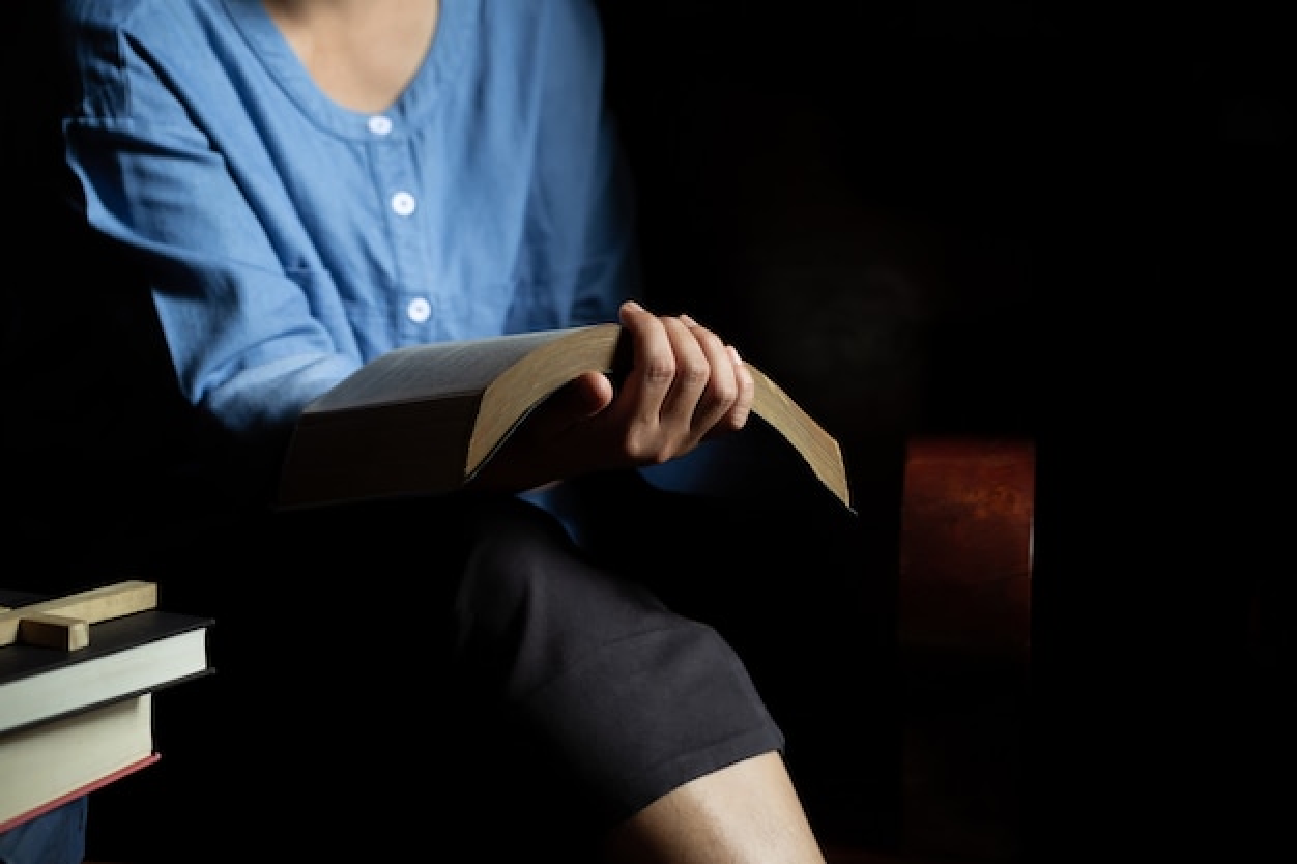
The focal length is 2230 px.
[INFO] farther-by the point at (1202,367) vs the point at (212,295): 0.3 meters
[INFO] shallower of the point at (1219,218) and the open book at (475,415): The open book at (475,415)
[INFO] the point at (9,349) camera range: 1.8 meters
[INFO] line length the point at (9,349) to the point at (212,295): 0.3 meters
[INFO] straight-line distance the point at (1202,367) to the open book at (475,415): 0.8 meters
